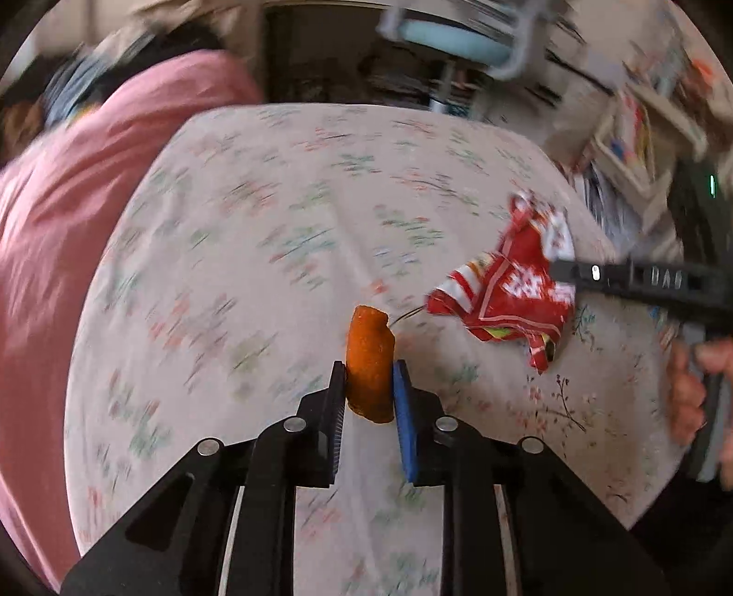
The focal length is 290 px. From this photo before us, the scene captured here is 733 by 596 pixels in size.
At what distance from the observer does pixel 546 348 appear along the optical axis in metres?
0.15

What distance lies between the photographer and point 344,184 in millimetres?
218

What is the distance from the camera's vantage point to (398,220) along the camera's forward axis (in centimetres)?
20.4

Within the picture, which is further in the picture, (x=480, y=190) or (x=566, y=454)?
(x=480, y=190)

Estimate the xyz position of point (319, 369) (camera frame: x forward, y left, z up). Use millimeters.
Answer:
(141, 24, -36)

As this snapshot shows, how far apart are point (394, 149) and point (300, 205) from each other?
0.13m

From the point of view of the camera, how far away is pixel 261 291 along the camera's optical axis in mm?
158

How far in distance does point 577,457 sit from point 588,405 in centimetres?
3.9

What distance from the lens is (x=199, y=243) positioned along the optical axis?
0.554 ft

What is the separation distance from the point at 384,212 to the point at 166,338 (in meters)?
0.17

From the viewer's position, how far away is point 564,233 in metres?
0.20

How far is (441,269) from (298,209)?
11.0 centimetres

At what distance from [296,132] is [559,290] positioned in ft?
0.92

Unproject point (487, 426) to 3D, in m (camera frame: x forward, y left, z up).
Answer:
(0.135, -0.066, -0.070)

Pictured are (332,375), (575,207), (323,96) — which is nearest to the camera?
(332,375)

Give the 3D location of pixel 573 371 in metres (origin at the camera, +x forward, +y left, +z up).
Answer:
(0.157, -0.145, -0.052)

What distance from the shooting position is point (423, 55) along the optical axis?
1.04 metres

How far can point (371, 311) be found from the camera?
0.422 feet

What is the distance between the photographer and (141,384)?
11.5cm

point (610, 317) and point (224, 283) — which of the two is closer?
point (224, 283)

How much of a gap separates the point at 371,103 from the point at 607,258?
114.9cm

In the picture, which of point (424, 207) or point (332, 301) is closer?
point (332, 301)

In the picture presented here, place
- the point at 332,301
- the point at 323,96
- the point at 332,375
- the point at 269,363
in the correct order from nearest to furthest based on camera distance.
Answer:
the point at 332,375 → the point at 269,363 → the point at 332,301 → the point at 323,96
